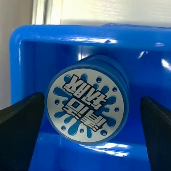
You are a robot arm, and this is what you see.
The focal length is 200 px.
Query: Check: the blue-white tape roll @ (88,99) nearer than 300 mm to camera? Return a boolean.
Result: True
Query: Check: point (138,104) nearer than 300 mm to camera? Return a boolean.
Result: True
Query: Check: point (46,130) nearer than 440 mm to camera? Return a boolean.
Result: True
Query: Check: point (11,71) nearer than 70 mm to camera? Return a boolean.
Result: False
Query: Check: the tray @ (139,37) nearer than 60 mm to camera? Return a boolean.
Result: False
Query: Check: point (61,60) nearer than 80 mm to camera? Return a boolean.
Result: False
